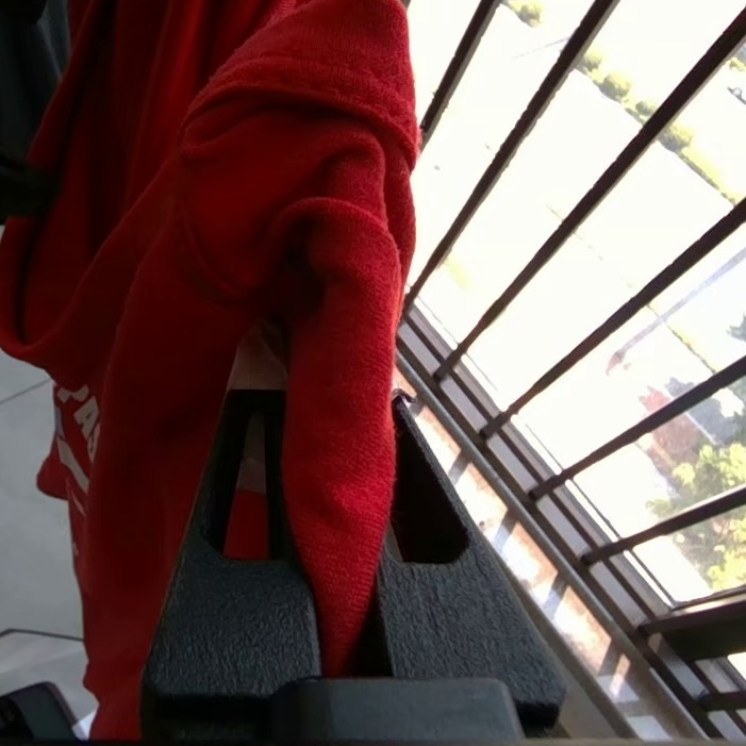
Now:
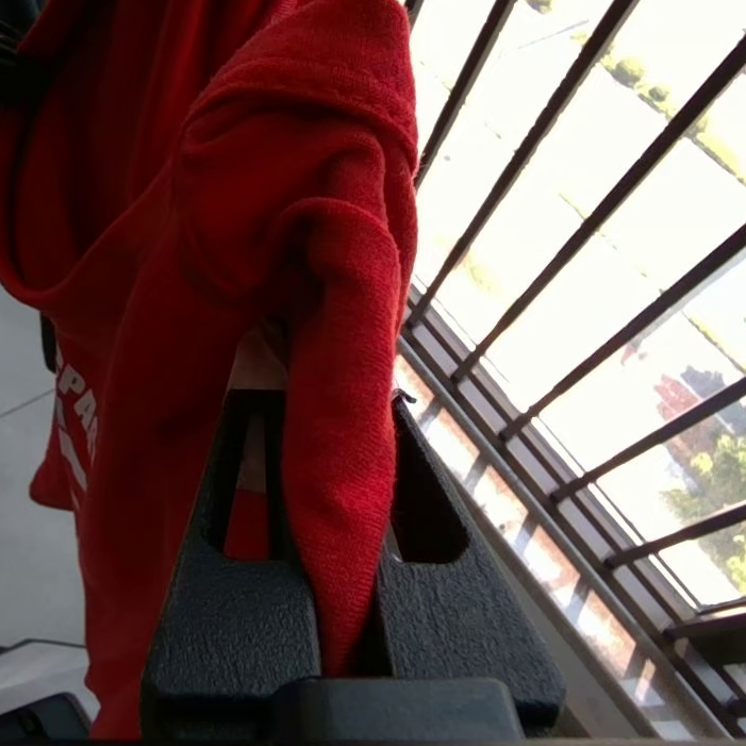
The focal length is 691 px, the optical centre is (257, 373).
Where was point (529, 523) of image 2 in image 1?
[508, 520]
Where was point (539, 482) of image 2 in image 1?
[518, 480]
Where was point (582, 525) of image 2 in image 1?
[560, 522]
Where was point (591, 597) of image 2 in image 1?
[568, 593]
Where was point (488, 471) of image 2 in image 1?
[469, 469]
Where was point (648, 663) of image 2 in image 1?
[623, 658]
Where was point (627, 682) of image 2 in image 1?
[602, 678]
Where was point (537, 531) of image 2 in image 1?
[516, 528]
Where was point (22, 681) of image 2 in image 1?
[5, 670]
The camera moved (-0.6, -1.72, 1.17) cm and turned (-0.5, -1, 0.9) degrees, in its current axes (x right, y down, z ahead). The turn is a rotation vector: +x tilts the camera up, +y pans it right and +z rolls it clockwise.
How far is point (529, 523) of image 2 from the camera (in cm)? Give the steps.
In image 1: (508, 520)
Lens distortion: small
Corrected for the turn = (508, 520) rotated by (0.5, 1, -0.9) degrees = (524, 511)
Shift in y = 511 - 523 = -12 px
Pixels from centre = 511 - 373 = 138 px
Depth = (focal length * move down - pixels from centre * move ahead) / shift = (691 * (-1.72) - 138 * 1.17) / (-12) = (-1188.52 - 161.46) / (-12) = -1349.98 / (-12) = 112.5 cm
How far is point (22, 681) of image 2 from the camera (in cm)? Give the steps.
In image 1: (5, 670)
Lens distortion: small
Corrected for the turn = (5, 670) rotated by (0.5, 1, -0.9) degrees = (24, 665)
Shift in y = 665 - 681 = -16 px
Pixels from centre = 665 - 373 = 292 px
Depth = (focal length * move down - pixels from centre * move ahead) / shift = (691 * (-1.72) - 292 * 1.17) / (-16) = (-1188.52 - 341.64) / (-16) = -1530.16 / (-16) = 95.6 cm
